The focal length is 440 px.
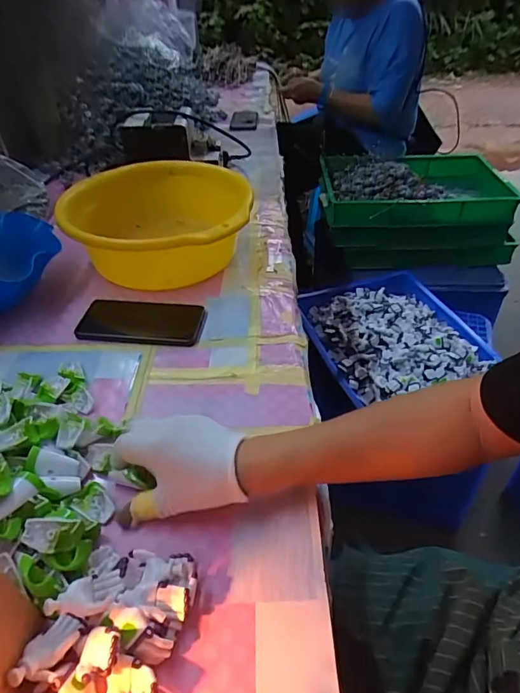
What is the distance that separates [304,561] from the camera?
14.62 inches

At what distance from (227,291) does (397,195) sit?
894 millimetres

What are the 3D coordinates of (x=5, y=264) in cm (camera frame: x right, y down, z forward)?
(-38.7, -12.5, 67.7)

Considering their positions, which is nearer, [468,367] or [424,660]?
[424,660]

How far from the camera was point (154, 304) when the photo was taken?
2.089 feet

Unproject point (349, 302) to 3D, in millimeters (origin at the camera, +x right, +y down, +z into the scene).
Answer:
(235, -115, 1162)

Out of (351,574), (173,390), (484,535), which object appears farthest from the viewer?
(484,535)

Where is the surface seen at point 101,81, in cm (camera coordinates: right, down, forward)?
(-38.9, -64.9, 109.1)

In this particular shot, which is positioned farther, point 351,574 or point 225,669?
point 351,574

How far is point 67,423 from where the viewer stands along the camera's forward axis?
449 mm

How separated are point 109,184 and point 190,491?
561 mm

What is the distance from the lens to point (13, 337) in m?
0.585

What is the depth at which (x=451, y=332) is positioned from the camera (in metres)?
1.078

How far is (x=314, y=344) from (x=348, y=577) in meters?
0.652

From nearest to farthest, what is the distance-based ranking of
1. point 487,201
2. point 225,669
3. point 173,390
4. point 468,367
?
point 225,669 → point 173,390 → point 468,367 → point 487,201

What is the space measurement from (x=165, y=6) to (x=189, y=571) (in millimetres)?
1850

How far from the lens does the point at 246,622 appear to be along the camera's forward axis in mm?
343

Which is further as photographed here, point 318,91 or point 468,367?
point 318,91

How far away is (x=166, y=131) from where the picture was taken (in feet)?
2.689

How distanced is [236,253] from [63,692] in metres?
0.607

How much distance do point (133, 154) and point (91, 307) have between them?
398 mm

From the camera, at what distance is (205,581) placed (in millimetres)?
362

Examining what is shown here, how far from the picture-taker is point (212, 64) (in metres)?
1.586
